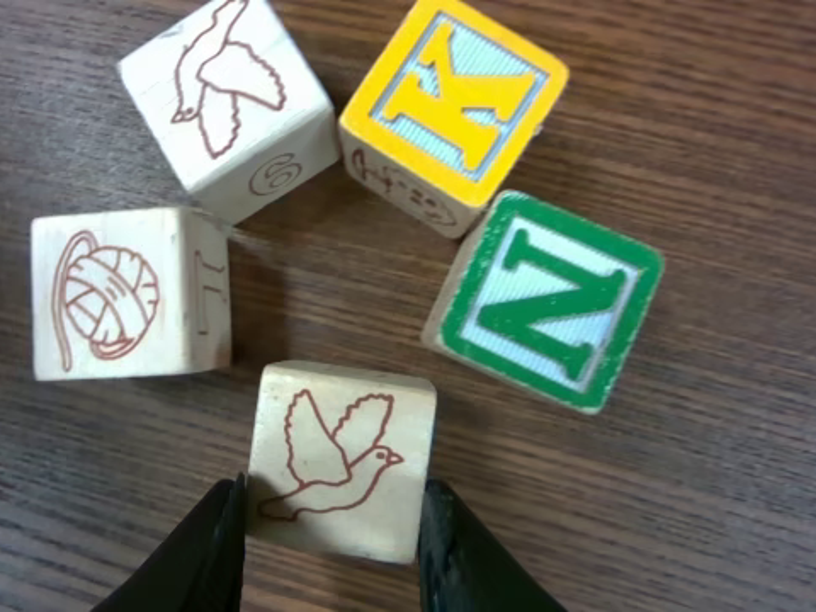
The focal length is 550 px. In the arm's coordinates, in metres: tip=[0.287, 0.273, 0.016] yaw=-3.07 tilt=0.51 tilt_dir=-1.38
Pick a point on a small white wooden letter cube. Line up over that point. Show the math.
Small white wooden letter cube: pixel (344, 417)
Going straight down, the gripper lands at: (331, 507)
Error right in the image ≈ 0.002 m
Error up in the image ≈ 0.016 m
Image right, in the arm's axes = (cos(yaw), sin(yaw)) = (cos(-3.07), sin(-3.07)) = (-0.997, -0.072)
Image up, in the arm's axes = (-sin(yaw), cos(yaw)) = (0.072, -0.997)
Move = error right × image right + error up × image up = 0.002 × (-0.997, -0.072) + 0.016 × (0.072, -0.997) = (-0.001, -0.016) m
Target = tip + move = (0.287, 0.273) + (-0.001, -0.016) = (0.286, 0.257) m
Length of the move = √((-0.001)² + (-0.016)²) = 0.016 m
Already lined up (within 0.02 m)? 0.016 < 0.02, so yes
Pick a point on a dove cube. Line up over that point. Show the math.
Dove cube: pixel (220, 79)
Going straight down, the gripper lands at: (331, 507)
Error right in the image ≈ -0.021 m
Error up in the image ≈ 0.076 m
Image right, in the arm's axes = (cos(yaw), sin(yaw)) = (cos(-3.07), sin(-3.07)) = (-0.997, -0.072)
Image up, in the arm's axes = (-sin(yaw), cos(yaw)) = (0.072, -0.997)
Move = error right × image right + error up × image up = -0.021 × (-0.997, -0.072) + 0.076 × (0.072, -0.997) = (0.026, -0.074) m
Target = tip + move = (0.287, 0.273) + (0.026, -0.074) = (0.313, 0.199) m
Length of the move = √(0.026² + (-0.074)²) = 0.078 m
Already lined up (within 0.02 m)? 0.078 ≥ 0.02, so no
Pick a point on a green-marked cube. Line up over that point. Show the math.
Green-marked cube: pixel (536, 317)
Going straight down, the gripper lands at: (331, 507)
Error right in the image ≈ 0.033 m
Error up in the image ≈ 0.033 m
Image right, in the arm's axes = (cos(yaw), sin(yaw)) = (cos(-3.07), sin(-3.07)) = (-0.997, -0.072)
Image up, in the arm's axes = (-sin(yaw), cos(yaw)) = (0.072, -0.997)
Move = error right × image right + error up × image up = 0.033 × (-0.997, -0.072) + 0.033 × (0.072, -0.997) = (-0.031, -0.035) m
Target = tip + move = (0.287, 0.273) + (-0.031, -0.035) = (0.256, 0.238) m
Length of the move = √((-0.031)² + (-0.035)²) = 0.047 m
Already lined up (within 0.02 m)? 0.047 ≥ 0.02, so no
